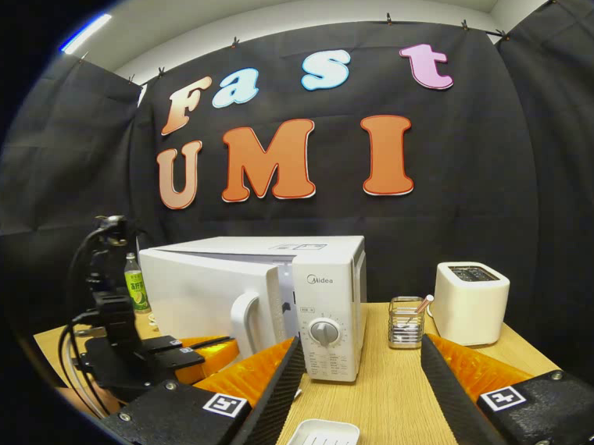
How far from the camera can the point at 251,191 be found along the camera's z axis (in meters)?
0.788

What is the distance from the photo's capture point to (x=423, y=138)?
2.051 feet

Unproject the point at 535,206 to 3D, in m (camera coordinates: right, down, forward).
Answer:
(0.727, -0.068, 0.503)

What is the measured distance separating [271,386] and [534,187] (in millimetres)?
878

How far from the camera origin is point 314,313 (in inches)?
11.69

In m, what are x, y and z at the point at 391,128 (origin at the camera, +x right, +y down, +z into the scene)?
(0.266, -0.323, 0.650)

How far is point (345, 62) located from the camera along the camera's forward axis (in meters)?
0.692

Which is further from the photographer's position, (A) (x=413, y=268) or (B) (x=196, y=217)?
(B) (x=196, y=217)

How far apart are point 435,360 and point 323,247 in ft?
0.952

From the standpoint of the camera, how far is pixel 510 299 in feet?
1.734

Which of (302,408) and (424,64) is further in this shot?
(424,64)

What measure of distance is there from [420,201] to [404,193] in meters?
0.053

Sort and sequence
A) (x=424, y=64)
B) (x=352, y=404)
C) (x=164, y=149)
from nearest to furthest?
(x=352, y=404) < (x=424, y=64) < (x=164, y=149)

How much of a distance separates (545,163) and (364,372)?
2.772 feet

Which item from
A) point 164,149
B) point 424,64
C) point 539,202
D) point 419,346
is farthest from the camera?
point 164,149

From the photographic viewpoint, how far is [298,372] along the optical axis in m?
0.122

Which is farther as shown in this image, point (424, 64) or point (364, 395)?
point (424, 64)

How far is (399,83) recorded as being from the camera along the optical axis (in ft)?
2.100

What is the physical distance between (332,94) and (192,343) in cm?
80.9

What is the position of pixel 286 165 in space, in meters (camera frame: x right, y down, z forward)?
(-0.037, -0.195, 0.744)

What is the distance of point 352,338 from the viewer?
287mm

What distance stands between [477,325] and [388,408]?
23.1 centimetres

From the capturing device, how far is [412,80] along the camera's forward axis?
24.68 inches
